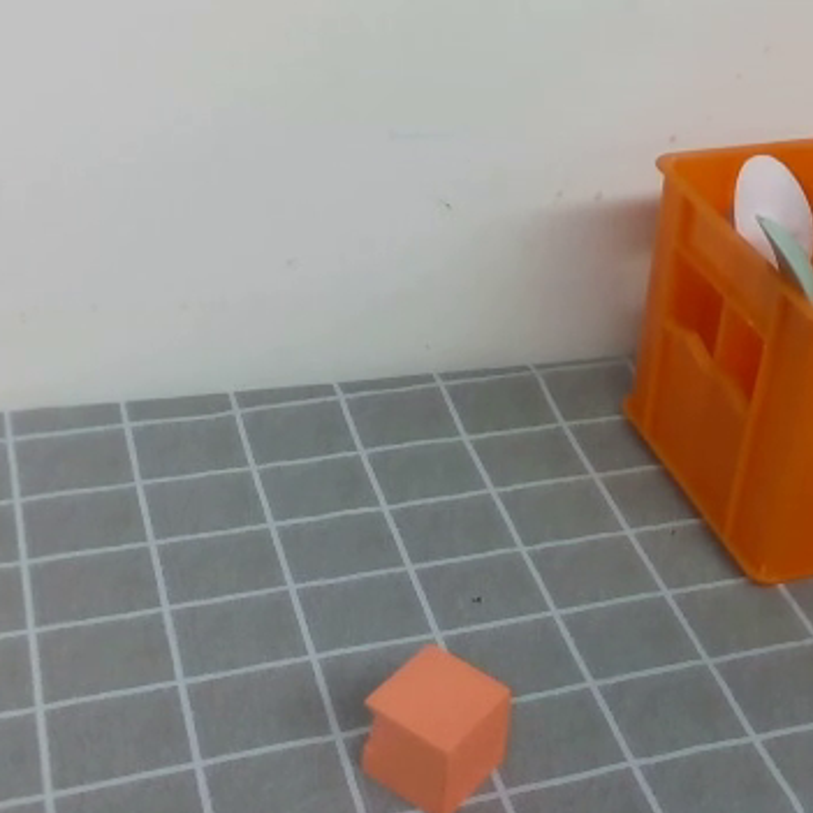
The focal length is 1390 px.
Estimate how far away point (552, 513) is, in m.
0.619
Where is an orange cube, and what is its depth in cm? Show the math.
Position in the image: (443, 714)
Edge pixels: (395, 790), (473, 667)
Size in pixels = sqrt((473 - 395)**2 + (790 - 667)**2) = 146 px
Real size ~ 5.0 cm
Distance from the camera = focal length * real size / size in pixels = 1390 * 5.0 / 146 = 47.6 cm
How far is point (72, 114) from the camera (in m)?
0.574
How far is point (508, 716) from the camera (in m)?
0.492
